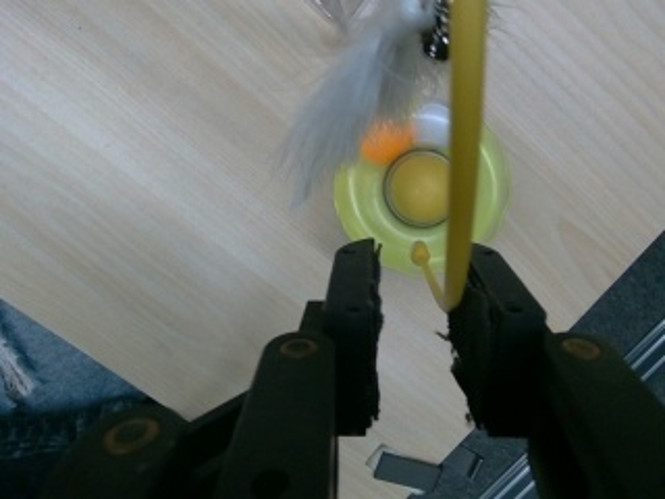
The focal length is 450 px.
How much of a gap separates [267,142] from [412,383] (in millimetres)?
177

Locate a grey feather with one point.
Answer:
(350, 98)

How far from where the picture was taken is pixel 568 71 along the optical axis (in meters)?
0.249

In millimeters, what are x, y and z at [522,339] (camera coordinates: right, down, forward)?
(32, 15, 73)

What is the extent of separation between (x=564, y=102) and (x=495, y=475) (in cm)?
105.9

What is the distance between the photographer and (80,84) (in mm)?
256

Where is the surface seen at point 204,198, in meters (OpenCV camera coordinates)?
(-0.073, -0.029, 0.269)

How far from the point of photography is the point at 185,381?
11.65 inches

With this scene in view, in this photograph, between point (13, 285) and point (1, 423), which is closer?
point (13, 285)

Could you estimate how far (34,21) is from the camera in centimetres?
25.0

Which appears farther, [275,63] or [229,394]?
[229,394]

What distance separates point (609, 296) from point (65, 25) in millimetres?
1053

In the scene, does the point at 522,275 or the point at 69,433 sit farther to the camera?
the point at 69,433

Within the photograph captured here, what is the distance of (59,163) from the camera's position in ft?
0.873

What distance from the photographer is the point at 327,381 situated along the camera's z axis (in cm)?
6.4

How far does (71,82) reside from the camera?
25.6 centimetres

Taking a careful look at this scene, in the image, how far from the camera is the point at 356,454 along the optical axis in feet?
1.006

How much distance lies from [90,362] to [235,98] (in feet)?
0.674
